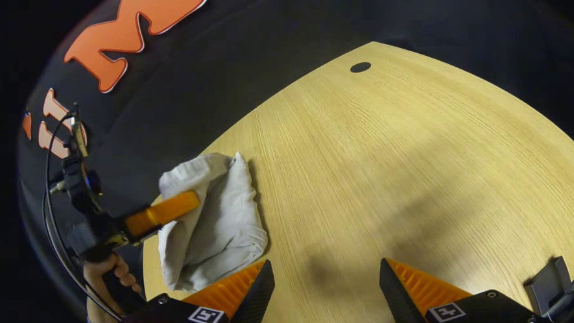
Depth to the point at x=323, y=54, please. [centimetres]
52.4 centimetres
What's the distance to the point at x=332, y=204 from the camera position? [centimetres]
26.8 centimetres
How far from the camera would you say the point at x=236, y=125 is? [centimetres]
64.8 centimetres
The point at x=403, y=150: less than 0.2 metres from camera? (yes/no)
No
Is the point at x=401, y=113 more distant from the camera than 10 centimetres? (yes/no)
Yes
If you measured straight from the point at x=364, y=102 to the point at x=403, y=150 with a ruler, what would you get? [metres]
0.150 metres
